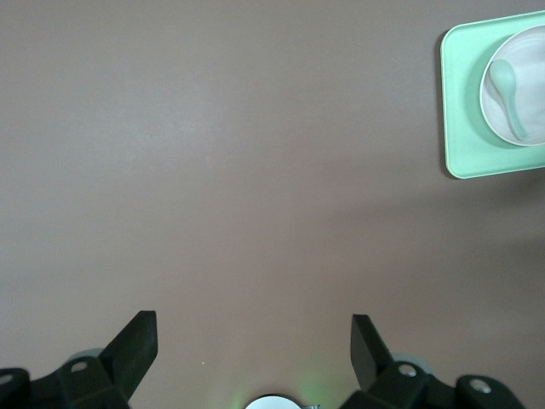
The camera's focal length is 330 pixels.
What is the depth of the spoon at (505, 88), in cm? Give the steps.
Physical span ~ 14.2 cm
Edges: (498, 59), (518, 138)
Span in pixels = sqrt((518 - 498)**2 + (138 - 59)**2) = 81 px
Distance = focal length * physical span / span in pixels = 330 * 14.2 / 81 = 57.9 cm
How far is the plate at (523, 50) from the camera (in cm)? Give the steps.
Physical span ~ 18.0 cm
Edges: (512, 36), (512, 143)
Span in pixels = 143 - 36 = 107 px
Distance = focal length * physical span / span in pixels = 330 * 18.0 / 107 = 55.5 cm
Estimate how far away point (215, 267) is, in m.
0.66
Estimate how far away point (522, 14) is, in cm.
55.5
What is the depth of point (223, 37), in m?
0.57
